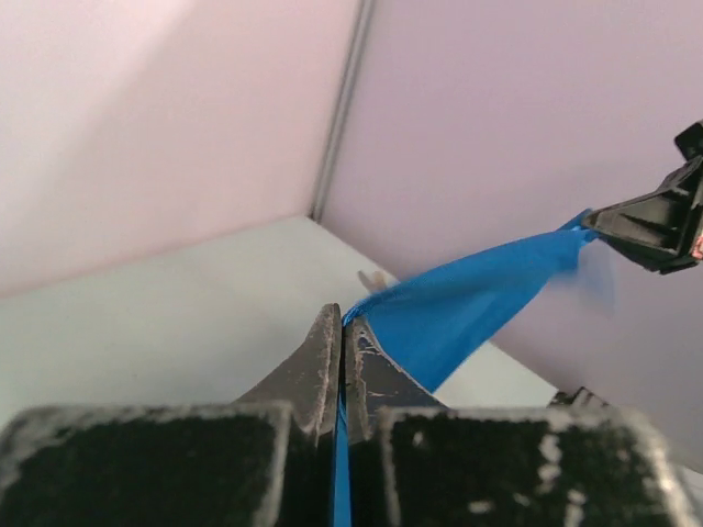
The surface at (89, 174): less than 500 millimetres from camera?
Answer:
nope
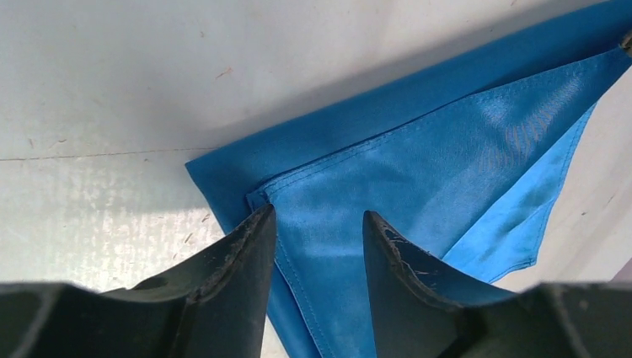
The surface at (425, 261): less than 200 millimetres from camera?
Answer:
yep
